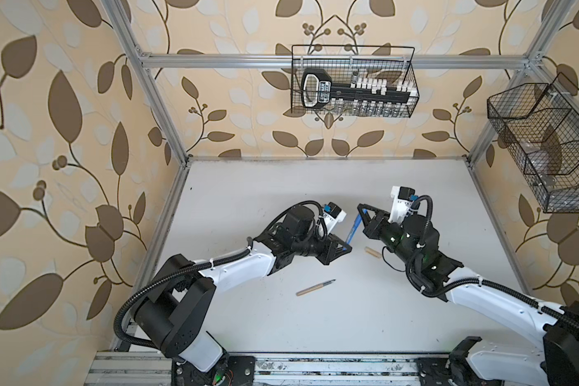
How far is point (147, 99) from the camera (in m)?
1.020
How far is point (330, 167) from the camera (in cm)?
124.3
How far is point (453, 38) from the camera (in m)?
0.893
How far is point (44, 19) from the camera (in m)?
0.628
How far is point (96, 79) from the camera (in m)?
0.785
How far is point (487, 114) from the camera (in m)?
0.898
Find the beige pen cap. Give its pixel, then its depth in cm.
(377, 254), 95.0 cm
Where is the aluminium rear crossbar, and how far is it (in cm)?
(376, 61), 91.6 cm
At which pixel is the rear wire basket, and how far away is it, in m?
(350, 80), 0.822 m
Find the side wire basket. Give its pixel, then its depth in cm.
(575, 160), 73.4 cm
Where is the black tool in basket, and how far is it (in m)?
(319, 89), 0.847 m
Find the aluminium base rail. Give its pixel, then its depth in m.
(107, 372), 0.764 m
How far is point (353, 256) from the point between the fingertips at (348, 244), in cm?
3.4
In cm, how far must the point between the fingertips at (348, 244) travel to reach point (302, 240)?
17.6
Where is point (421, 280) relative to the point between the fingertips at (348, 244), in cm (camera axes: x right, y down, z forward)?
12.2, 3.7, -20.5
